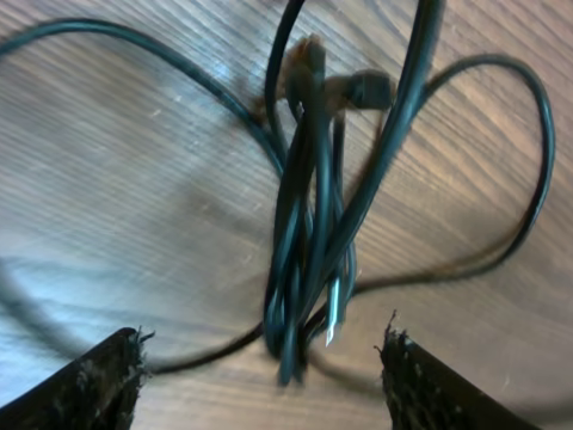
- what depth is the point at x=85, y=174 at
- 6.2 inches
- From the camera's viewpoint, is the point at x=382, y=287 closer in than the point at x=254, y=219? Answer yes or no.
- no
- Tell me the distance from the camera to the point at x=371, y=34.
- 7.2 inches
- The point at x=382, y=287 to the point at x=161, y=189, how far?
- 5.2 inches
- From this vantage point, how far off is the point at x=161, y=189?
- 6.7 inches
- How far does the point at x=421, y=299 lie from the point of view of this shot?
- 9.2 inches
